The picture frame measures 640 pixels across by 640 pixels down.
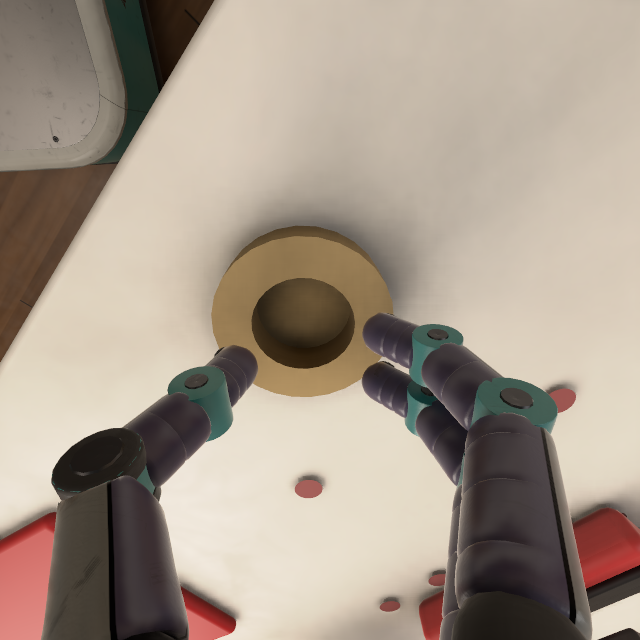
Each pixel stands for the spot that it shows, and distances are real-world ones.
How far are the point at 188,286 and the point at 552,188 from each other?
145 millimetres

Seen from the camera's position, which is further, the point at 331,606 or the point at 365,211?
the point at 331,606

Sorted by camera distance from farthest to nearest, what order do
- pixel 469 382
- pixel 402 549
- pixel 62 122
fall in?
pixel 62 122 > pixel 402 549 > pixel 469 382

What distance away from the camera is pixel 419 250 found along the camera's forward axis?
13.7 centimetres

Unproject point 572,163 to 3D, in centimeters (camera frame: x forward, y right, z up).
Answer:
(12.4, 9.0, 5.6)

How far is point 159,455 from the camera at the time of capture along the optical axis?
7.9 cm

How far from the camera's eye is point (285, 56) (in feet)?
0.352

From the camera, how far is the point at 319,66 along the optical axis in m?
0.109

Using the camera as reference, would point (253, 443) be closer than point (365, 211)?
No

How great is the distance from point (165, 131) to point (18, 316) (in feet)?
3.676

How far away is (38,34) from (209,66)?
0.592 m

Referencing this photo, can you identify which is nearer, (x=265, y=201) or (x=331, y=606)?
(x=265, y=201)

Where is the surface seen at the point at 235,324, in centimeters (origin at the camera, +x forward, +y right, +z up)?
(13.2, -3.2, -0.2)

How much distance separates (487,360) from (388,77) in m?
0.124

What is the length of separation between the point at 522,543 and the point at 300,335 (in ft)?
0.380

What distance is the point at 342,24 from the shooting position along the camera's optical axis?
0.104 m

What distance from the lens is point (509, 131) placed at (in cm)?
11.9

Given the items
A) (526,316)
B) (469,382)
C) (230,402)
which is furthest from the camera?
(526,316)

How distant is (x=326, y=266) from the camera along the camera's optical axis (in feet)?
0.402

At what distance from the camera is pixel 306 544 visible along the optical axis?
0.228 metres

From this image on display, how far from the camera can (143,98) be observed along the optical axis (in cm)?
57.9

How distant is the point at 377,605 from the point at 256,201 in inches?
12.13

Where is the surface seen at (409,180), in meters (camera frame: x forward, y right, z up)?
(0.125, 0.032, 0.050)
